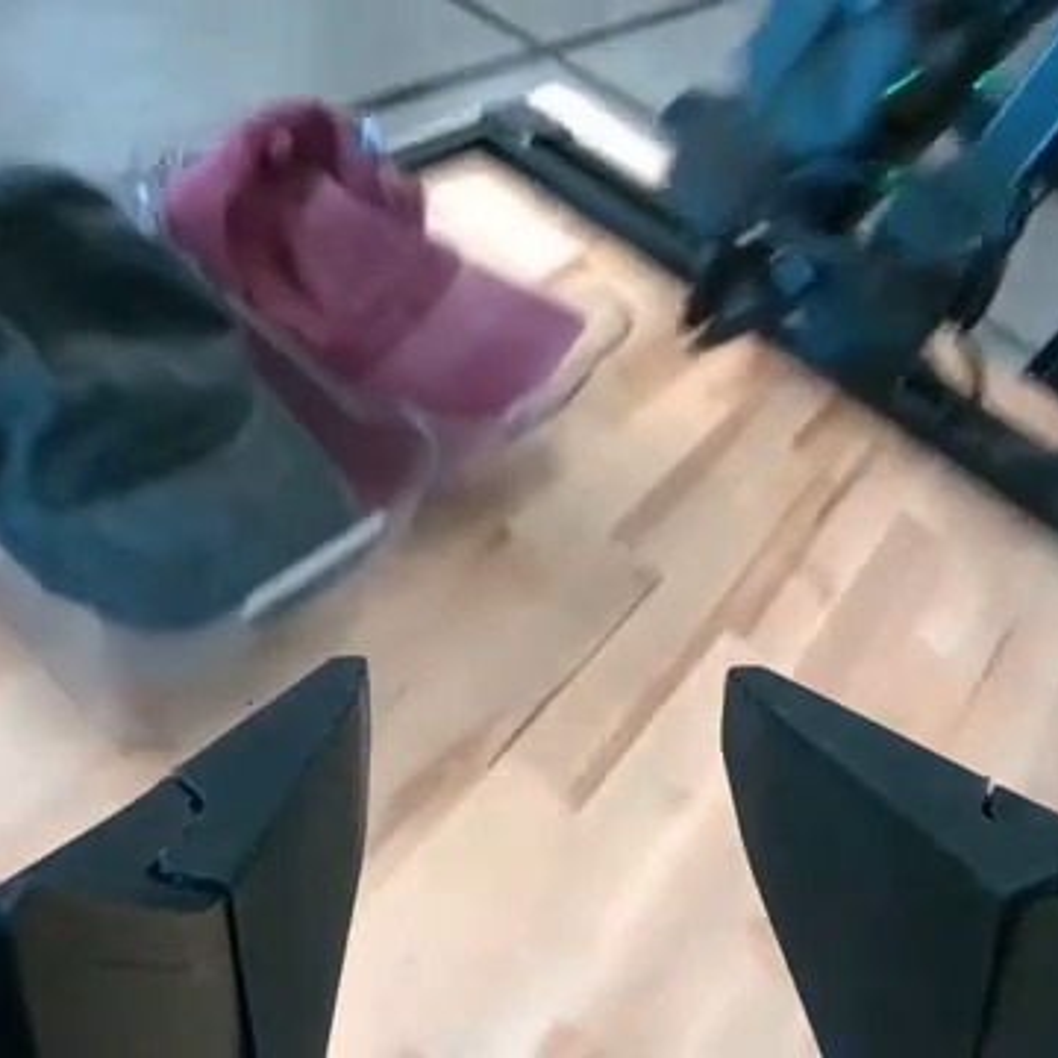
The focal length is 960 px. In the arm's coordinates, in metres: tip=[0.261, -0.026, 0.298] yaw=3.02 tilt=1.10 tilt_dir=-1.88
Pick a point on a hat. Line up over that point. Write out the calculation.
Hat: pixel (30, 339)
Going straight down, the gripper lands: below the picture
Gap right in the picture ≈ -0.125 m
Gap up in the picture ≈ 0.236 m
Picture right, in the arm's axes = (cos(yaw), sin(yaw)) = (cos(3.02), sin(3.02)) = (-0.993, 0.121)
Picture up, in the arm's axes = (-sin(yaw), cos(yaw)) = (-0.121, -0.993)
Move = gap right × picture right + gap up × picture up = -0.125 × (-0.993, 0.121) + 0.236 × (-0.121, -0.993) = (0.096, -0.249) m
Target = tip + move = (0.261, -0.026) + (0.096, -0.249) = (0.357, -0.275) m
Length of the move = √(0.096² + (-0.249)²) = 0.267 m
Already lined up (within 0.02 m)? 0.267 ≥ 0.02, so no
